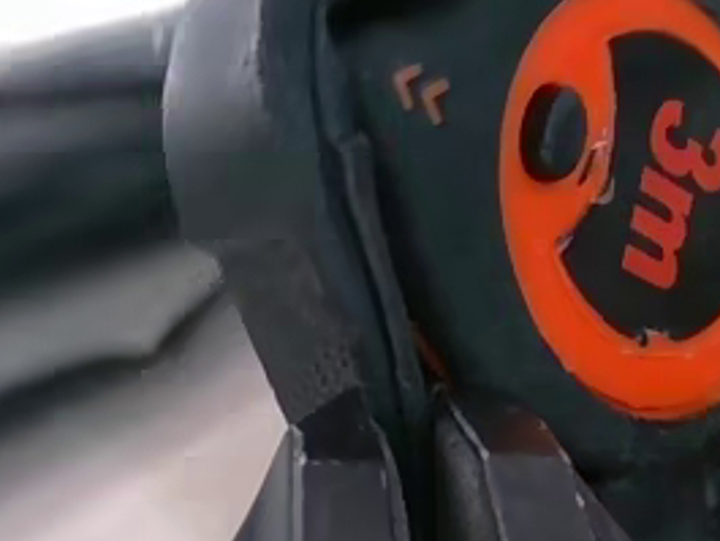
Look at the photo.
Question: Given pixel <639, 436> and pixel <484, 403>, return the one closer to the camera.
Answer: pixel <484, 403>

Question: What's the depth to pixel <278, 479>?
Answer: 8cm

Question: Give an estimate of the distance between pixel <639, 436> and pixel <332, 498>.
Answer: 6cm

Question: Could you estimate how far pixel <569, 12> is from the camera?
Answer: 12cm

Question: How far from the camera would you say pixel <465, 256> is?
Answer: 10cm

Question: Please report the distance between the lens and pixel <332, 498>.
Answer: 7cm

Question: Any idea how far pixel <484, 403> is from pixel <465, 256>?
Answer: 2cm

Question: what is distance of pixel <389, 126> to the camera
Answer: 10cm

